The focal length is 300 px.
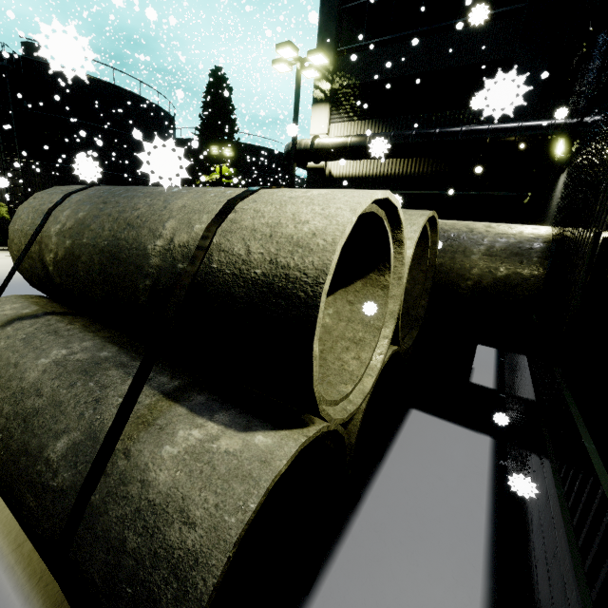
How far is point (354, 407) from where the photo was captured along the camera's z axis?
299 cm

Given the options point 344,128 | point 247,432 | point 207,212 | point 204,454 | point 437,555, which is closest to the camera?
point 204,454

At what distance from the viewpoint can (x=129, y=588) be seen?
170cm

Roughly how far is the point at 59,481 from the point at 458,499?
4.49 meters

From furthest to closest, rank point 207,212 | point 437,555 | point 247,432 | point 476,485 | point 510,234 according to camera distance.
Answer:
point 510,234 > point 476,485 > point 437,555 > point 207,212 > point 247,432

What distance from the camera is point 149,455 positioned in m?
2.09

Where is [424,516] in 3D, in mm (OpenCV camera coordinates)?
(1502, 2653, 3799)

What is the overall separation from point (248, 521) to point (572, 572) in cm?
190

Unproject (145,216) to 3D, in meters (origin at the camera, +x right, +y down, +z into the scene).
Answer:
(-1.59, -0.88, 3.05)

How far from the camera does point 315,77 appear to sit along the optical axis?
46.3 feet

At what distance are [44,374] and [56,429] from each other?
783mm

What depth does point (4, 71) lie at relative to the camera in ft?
62.7

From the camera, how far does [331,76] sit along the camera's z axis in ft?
45.1

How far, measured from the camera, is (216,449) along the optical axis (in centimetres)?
204

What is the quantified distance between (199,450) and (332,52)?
16847 mm

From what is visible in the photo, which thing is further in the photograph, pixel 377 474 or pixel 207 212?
pixel 377 474

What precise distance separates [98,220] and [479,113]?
1329 centimetres

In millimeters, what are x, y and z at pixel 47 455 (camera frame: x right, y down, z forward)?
(-1992, 1179, 2365)

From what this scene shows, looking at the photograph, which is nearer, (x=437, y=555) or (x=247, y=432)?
(x=247, y=432)

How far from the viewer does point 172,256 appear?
2.64 meters

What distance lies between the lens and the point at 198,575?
5.19 feet

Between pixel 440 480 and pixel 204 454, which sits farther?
pixel 440 480

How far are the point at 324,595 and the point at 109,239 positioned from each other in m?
4.11
